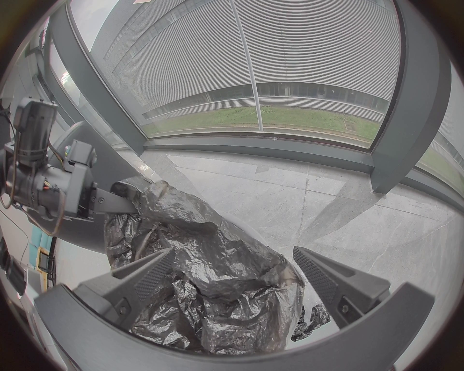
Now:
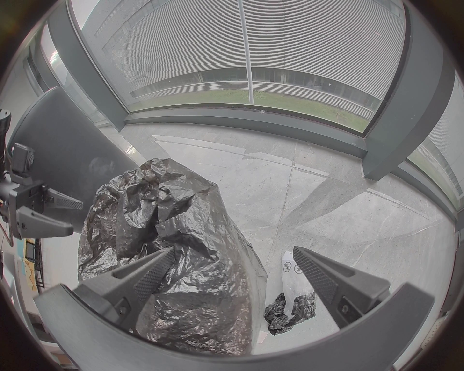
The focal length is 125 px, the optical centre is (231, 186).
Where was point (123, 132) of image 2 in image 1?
[143, 157]
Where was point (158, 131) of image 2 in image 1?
[177, 158]
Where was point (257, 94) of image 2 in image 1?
[269, 122]
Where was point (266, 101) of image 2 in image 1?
[278, 128]
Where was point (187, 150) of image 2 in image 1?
[208, 177]
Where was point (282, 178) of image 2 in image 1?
[297, 201]
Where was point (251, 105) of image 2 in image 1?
[263, 132]
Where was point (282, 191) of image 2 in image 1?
[297, 213]
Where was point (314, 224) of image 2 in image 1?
[328, 241]
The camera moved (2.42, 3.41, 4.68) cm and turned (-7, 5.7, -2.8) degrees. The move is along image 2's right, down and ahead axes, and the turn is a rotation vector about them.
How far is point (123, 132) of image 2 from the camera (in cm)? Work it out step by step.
Same point in image 1: (143, 157)
Lens distortion: too large to triangulate
Depth ~ 67.4 cm
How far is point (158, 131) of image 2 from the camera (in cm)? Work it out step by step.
Same point in image 1: (177, 158)
Lens distortion: too large to triangulate
Depth ~ 56.3 cm
